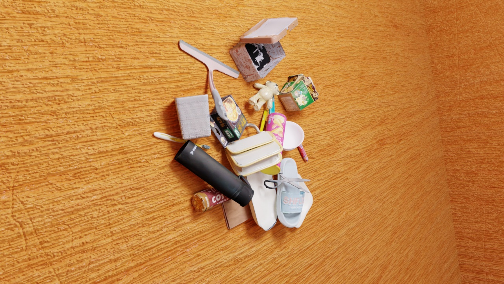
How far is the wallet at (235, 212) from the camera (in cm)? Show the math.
Edge pixels: (230, 199), (237, 225)
Actual size: about 8.7 cm
Size in the image = sqrt((237 - 230)^2 + (225 - 199)^2) = 27 px
Focal length: about 360 px
Depth = focal length * actual size / size in the image = 360 * 8.7 / 27 = 116.0 cm
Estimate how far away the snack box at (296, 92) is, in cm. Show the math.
Edge pixels: (280, 100), (312, 81)
Actual size: about 14.0 cm
Size in the image = sqrt((312 - 280)^2 + (100 - 81)^2) = 37 px
Depth = focal length * actual size / size in the image = 360 * 14.0 / 37 = 136.2 cm
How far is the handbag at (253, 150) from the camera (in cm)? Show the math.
Edge pixels: (231, 166), (274, 135)
Actual size: about 16.8 cm
Size in the image = sqrt((274 - 231)^2 + (166 - 135)^2) = 53 px
Depth = focal length * actual size / size in the image = 360 * 16.8 / 53 = 114.1 cm
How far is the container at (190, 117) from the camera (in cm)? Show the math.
Edge pixels: (191, 96), (196, 138)
Actual size: about 11.8 cm
Size in the image = sqrt((196 - 191)^2 + (138 - 96)^2) = 42 px
Depth = focal length * actual size / size in the image = 360 * 11.8 / 42 = 101.1 cm
